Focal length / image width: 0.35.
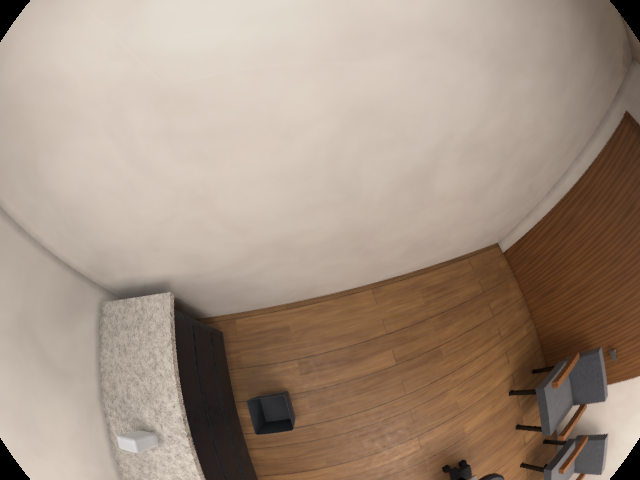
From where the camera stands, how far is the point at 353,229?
3.481 ft

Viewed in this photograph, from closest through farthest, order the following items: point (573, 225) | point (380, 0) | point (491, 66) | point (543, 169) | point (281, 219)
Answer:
point (380, 0) < point (491, 66) < point (281, 219) < point (543, 169) < point (573, 225)

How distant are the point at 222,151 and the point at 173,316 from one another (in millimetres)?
840

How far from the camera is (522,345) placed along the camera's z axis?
1.556 meters

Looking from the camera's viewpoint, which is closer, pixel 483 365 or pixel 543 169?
pixel 543 169

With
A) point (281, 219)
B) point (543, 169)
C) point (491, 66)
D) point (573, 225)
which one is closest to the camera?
point (491, 66)

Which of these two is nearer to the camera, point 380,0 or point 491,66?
point 380,0

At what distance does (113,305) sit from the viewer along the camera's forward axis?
2.791 feet

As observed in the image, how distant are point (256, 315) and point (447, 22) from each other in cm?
204.8

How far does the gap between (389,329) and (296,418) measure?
41.23 inches

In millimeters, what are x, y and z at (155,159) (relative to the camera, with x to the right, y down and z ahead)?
(-446, -218, 475)

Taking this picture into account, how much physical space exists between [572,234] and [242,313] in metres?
3.138

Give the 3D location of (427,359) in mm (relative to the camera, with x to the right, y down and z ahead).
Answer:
(910, 1012, 1586)

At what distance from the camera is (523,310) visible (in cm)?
176.1

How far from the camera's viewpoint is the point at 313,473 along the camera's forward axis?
3.541ft

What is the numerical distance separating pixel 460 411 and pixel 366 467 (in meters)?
0.931

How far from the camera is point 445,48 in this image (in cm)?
37.7

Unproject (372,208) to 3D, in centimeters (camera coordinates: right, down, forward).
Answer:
(22.5, -13.5, 94.9)

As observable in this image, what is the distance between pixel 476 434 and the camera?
3.776 ft

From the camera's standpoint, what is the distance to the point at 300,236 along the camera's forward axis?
0.998 meters

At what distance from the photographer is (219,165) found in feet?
1.874

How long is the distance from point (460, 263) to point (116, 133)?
8.766ft

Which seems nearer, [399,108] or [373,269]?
[399,108]
